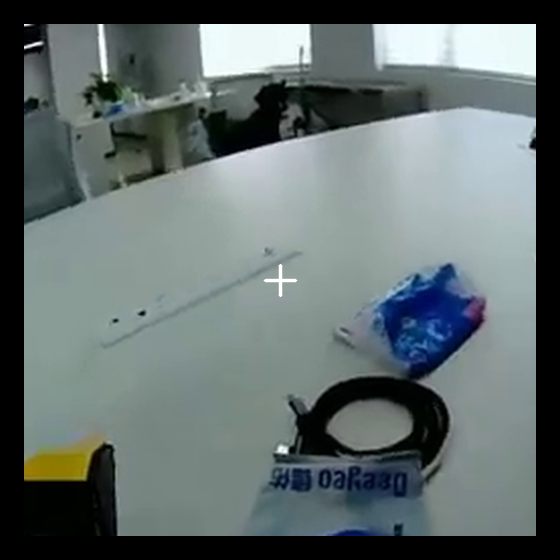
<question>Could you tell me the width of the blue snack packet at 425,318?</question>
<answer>I'd say 8.3 cm.</answer>
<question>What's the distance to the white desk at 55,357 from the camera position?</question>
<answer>Roughly 38.7 cm from the viewpoint.</answer>
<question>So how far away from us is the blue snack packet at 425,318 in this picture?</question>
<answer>Approximately 41.0 cm.</answer>
